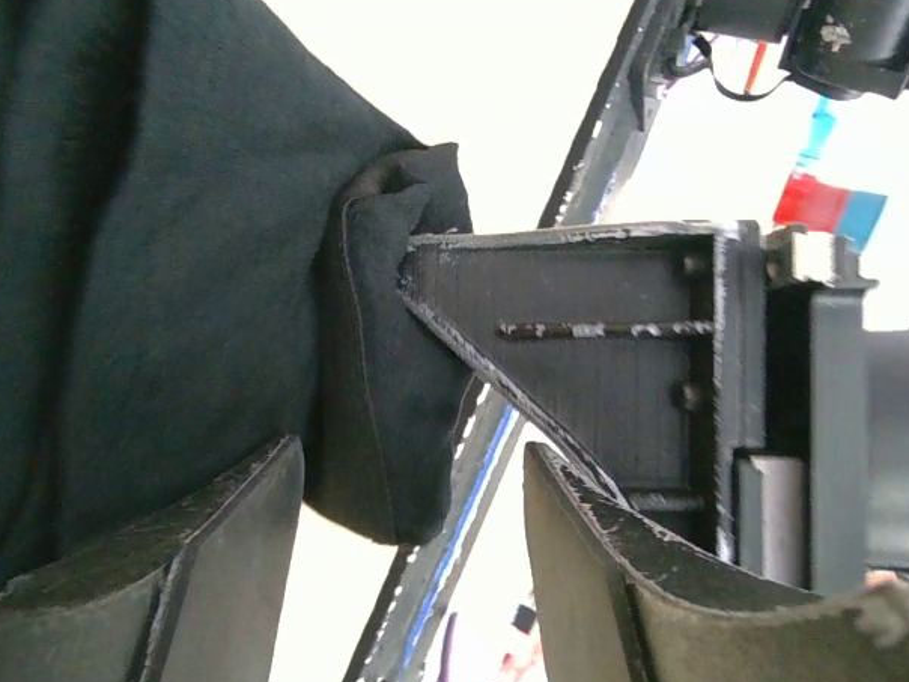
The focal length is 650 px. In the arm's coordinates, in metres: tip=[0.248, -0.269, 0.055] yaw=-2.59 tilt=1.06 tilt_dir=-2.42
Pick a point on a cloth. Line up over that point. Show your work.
Cloth: at (86, 145)
Where the gripper would land: (378, 435)
Offset right in the image ≈ -0.029 m
Offset up in the image ≈ 0.074 m
Image right, in the arm's axes = (cos(yaw), sin(yaw)) = (cos(-2.59), sin(-2.59)) = (-0.852, -0.524)
Image up, in the arm's axes = (-sin(yaw), cos(yaw)) = (0.524, -0.852)
Move = offset right × image right + offset up × image up = -0.029 × (-0.852, -0.524) + 0.074 × (0.524, -0.852) = (0.063, -0.048) m
New position = tip + move = (0.248, -0.269) + (0.063, -0.048) = (0.311, -0.317) m
Length of the move = √(0.063² + (-0.048)²) = 0.079 m
Lined up before moving (within 0.02 m)? 0.079 ≥ 0.02, so no
